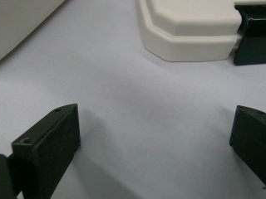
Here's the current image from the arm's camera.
foreground pick, the spot at x=227, y=189 vs the spot at x=146, y=10 ... The spot at x=227, y=189.
camera range to the spot at x=10, y=94 ... 117 mm.
measured depth of the spot at x=92, y=127 ... 105 mm.
